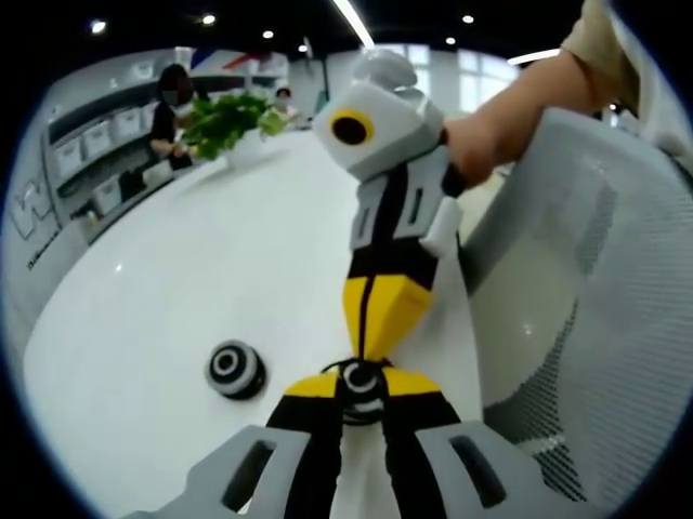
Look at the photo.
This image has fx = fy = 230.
At what distance from the camera does the small metal wheel @ (360,381) appear in cm? A rough figure will do. -> 12 centimetres.
At what distance from the camera does the point at (358,233) appear in cm? A rough figure will do. -> 16 centimetres.
At what distance from the camera does the point at (381,323) appear in cm? A rough figure will do. -> 11 centimetres.
At what distance from the camera does the point at (251,161) appear in cm? A rough figure will do. -> 68 centimetres.
At what distance from the camera does the point at (309,277) appear in cm? A rough figure will do. -> 22 centimetres.
At what distance from the camera does the point at (233,87) appear in cm? A rough figure will do. -> 211 centimetres.
how far the point at (309,277) from the small metal wheel @ (360,381)
Answer in cm. A rough figure will do. -> 12 centimetres.
